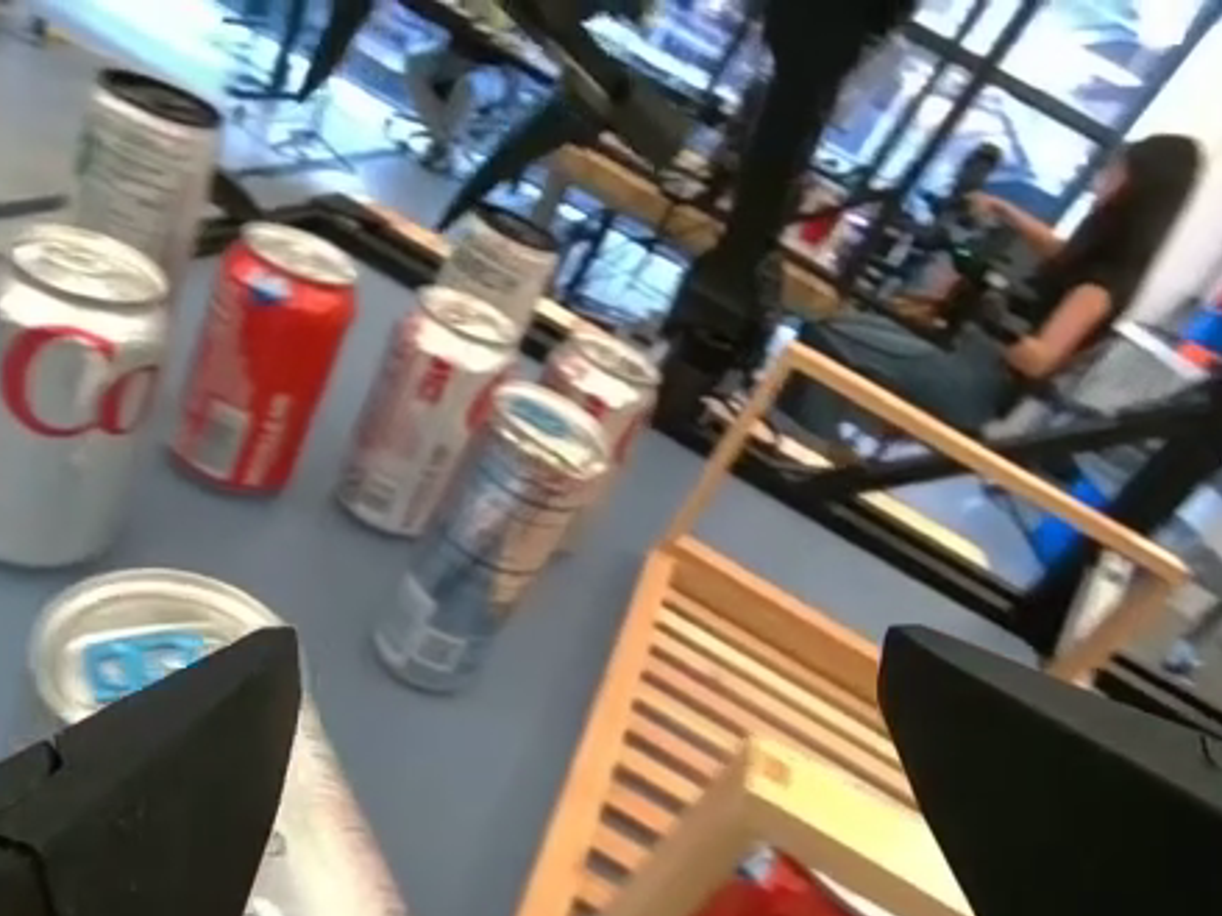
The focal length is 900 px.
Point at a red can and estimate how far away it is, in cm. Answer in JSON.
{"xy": [285, 288], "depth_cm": 39.1}
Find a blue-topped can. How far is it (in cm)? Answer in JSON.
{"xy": [143, 622], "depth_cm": 18.6}
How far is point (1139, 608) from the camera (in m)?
0.50
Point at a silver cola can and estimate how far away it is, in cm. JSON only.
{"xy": [452, 352], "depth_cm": 42.9}
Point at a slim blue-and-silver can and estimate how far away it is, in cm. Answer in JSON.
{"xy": [538, 460], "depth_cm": 34.1}
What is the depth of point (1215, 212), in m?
3.29
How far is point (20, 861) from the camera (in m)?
0.06
